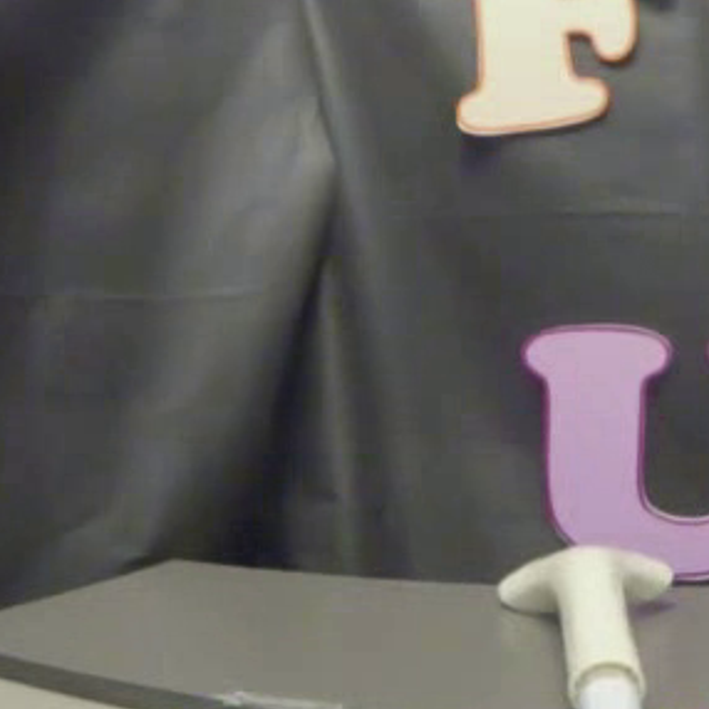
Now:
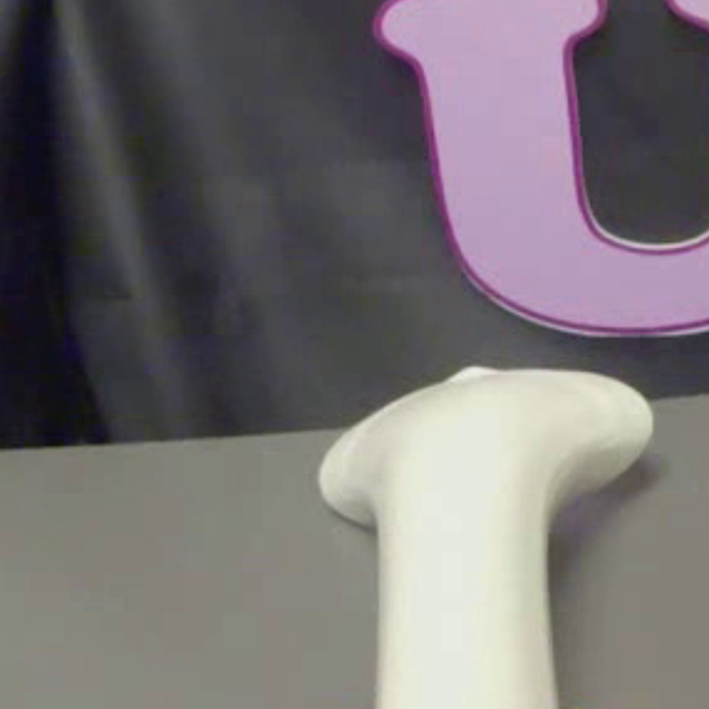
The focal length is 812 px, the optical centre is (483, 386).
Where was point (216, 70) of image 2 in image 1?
[412, 361]
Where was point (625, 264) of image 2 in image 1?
[662, 529]
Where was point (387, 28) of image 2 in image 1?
[529, 355]
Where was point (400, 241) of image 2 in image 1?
[510, 500]
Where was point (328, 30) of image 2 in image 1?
[486, 351]
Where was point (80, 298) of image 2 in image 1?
[293, 495]
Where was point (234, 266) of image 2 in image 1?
[397, 495]
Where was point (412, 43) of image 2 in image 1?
[544, 367]
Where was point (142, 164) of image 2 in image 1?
[354, 415]
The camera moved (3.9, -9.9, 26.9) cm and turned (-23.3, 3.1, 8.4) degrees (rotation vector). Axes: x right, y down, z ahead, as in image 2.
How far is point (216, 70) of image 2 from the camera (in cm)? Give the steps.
In image 1: (412, 361)
Lens distortion: too large to triangulate
Depth ≈ 51.4 cm
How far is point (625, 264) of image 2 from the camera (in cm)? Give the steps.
In image 1: (662, 529)
Lens distortion: too large to triangulate
Depth ≈ 55.5 cm
